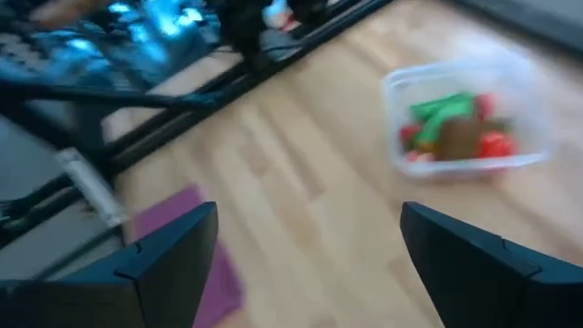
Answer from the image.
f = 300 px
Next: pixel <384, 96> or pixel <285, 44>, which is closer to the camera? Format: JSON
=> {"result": "pixel <384, 96>"}
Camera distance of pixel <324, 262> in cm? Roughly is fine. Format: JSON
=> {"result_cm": 40}
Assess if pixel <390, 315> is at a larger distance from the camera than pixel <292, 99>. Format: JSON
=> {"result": false}
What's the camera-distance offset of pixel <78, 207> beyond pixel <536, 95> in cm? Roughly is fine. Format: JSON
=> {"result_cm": 14}
